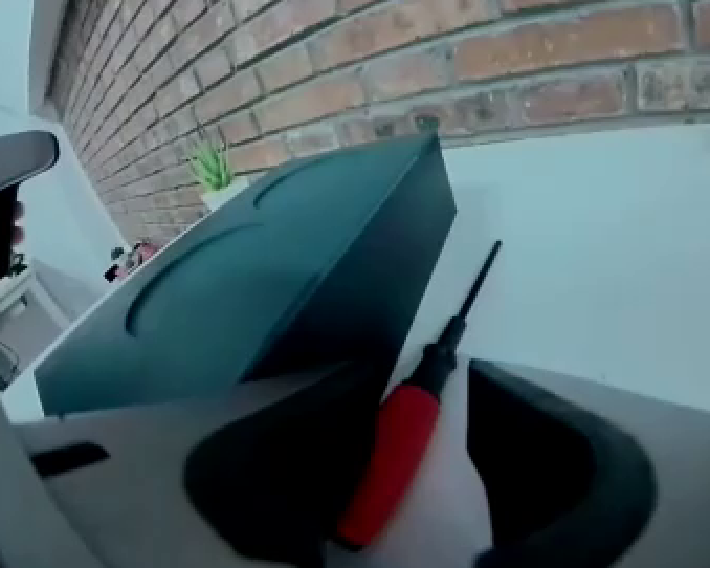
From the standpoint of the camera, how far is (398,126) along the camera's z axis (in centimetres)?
35.5

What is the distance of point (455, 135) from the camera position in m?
0.323

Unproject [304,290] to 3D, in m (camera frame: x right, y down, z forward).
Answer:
(-0.016, 0.002, 0.105)

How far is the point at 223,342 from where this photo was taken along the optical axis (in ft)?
0.329

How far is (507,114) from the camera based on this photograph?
0.273 metres

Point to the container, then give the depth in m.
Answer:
[256, 284], 0.126 m

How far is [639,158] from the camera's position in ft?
0.580

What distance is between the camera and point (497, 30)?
0.713ft

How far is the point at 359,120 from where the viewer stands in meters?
0.379

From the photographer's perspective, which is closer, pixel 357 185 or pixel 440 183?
pixel 357 185

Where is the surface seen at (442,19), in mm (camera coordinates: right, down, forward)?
(80, -264, 237)

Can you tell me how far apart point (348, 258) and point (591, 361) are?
108mm

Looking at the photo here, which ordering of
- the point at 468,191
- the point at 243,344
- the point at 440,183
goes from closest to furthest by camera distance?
the point at 243,344, the point at 440,183, the point at 468,191

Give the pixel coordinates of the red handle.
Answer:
(390, 460)

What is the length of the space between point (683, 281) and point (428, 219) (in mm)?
144

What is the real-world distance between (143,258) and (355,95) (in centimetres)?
125.4

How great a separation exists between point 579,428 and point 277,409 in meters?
0.066

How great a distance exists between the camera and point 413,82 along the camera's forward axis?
304 millimetres

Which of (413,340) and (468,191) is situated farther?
(468,191)
